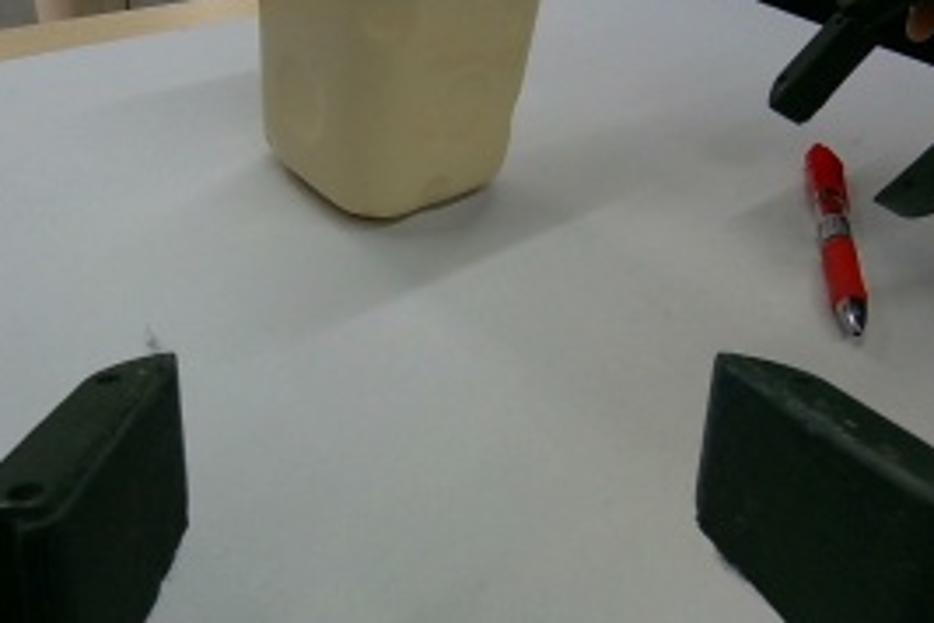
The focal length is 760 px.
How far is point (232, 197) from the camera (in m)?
0.31
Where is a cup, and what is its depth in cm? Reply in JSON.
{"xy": [393, 61], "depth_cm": 24.8}
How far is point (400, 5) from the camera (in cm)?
23.7
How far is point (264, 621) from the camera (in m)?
0.18
